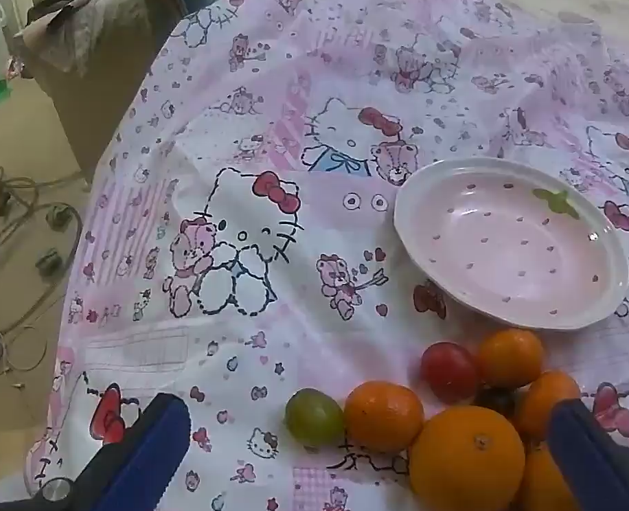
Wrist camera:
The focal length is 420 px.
How far are the red tomato at 449,369 and the pink strawberry-patterned plate at 513,257 from each other? Round it.
13 centimetres

How far are the spot at 173,351 and the green tomato at 314,417 from each other? Round it.
10 centimetres

How far are the spot at 425,445 and the spot at 478,345 from each other? Round it.
10 centimetres

How far are the spot at 472,188 and the spot at 202,198 from each other? Round it.
24 centimetres

How far are the spot at 175,504 and the spot at 460,467 from each other? Round it.
15 centimetres

